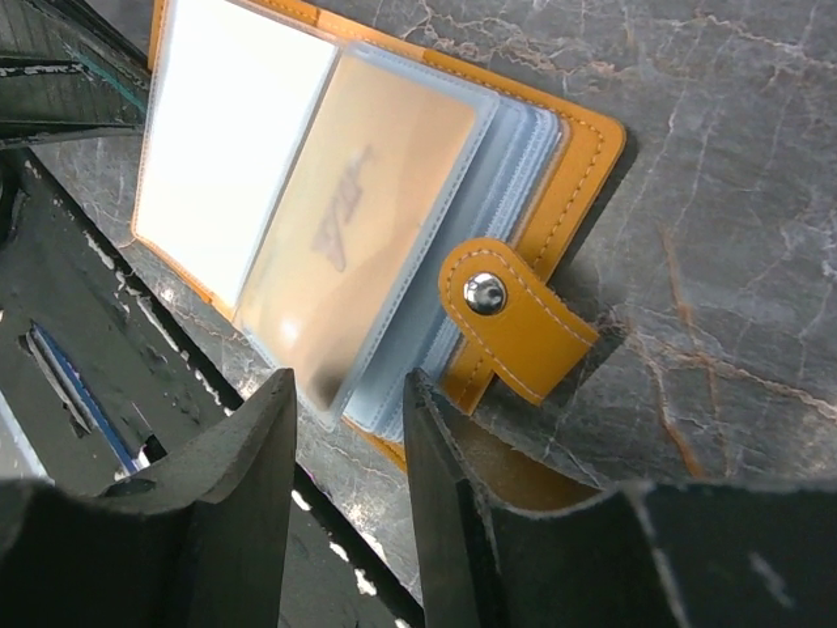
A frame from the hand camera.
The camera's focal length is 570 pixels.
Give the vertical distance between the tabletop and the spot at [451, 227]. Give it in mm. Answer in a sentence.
Its height is 16 millimetres.
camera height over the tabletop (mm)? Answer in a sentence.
The camera is at 139 millimetres.
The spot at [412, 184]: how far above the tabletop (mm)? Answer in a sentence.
Its height is 19 millimetres.
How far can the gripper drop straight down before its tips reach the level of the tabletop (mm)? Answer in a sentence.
I'd estimate 19 millimetres.
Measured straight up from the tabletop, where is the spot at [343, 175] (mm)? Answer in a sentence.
Its height is 15 millimetres.
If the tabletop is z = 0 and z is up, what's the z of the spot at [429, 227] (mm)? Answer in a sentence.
It's 20 millimetres up.
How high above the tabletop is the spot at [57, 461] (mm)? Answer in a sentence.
Its height is 0 millimetres.
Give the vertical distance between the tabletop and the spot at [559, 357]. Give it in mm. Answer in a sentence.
It's 20 millimetres up.
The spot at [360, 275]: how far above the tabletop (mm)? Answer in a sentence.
It's 17 millimetres up.
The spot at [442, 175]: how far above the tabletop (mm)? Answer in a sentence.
Its height is 20 millimetres.
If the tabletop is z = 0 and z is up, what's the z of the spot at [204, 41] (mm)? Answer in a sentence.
It's 19 millimetres up.
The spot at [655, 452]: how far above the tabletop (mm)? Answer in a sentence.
It's 0 millimetres up.
